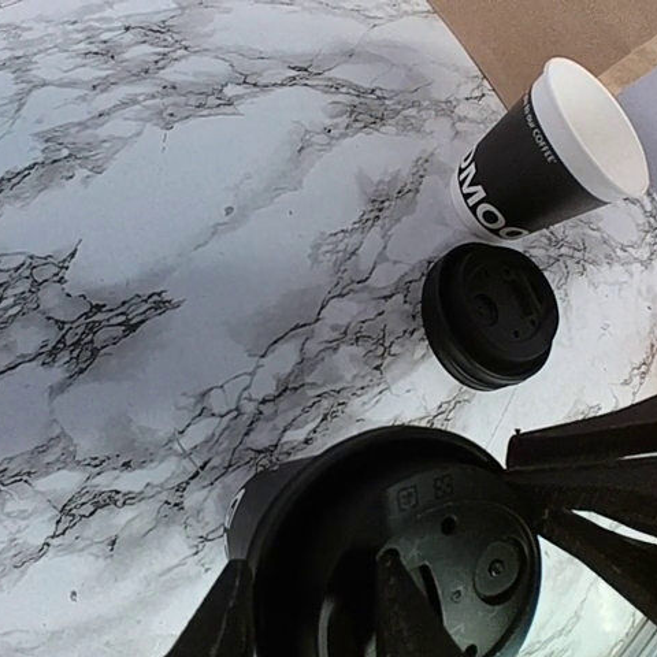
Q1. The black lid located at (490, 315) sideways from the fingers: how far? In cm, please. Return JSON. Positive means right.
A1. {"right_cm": 9.9}

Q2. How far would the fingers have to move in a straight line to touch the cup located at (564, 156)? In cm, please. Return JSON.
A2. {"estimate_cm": 21.8}

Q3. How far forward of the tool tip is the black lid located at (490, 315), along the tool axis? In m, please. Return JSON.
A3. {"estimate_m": 0.164}

